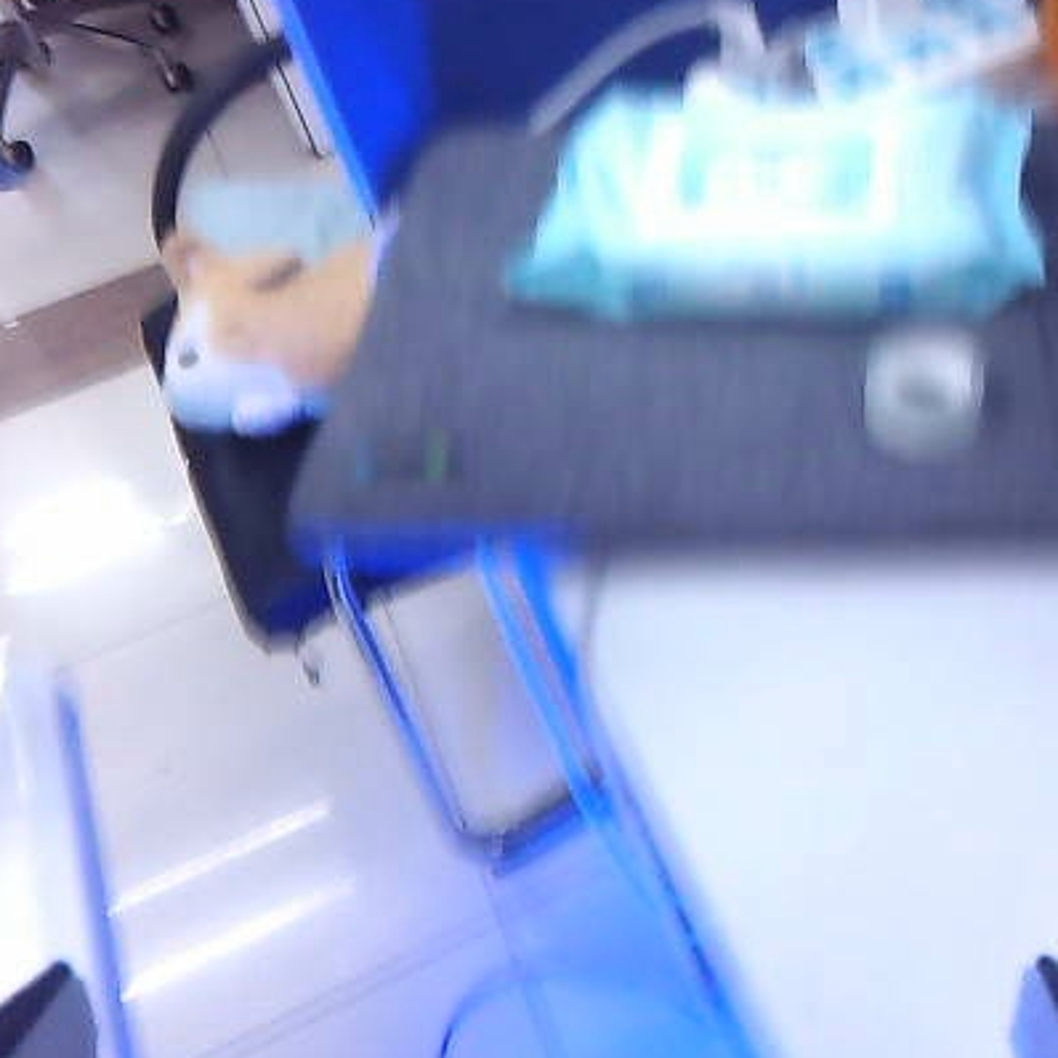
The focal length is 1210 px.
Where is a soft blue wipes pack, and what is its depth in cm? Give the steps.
Location: (703, 206)
Edges: (548, 204), (1022, 204)
Apparent size = 1022 − 548 = 474 px
True size ≈ 21.6 cm
Depth = focal length × true size / apparent size = 1210 × 21.6 / 474 = 55.1 cm
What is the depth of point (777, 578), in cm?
47.2
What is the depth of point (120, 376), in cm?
201.9
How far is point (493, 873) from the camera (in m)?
1.274
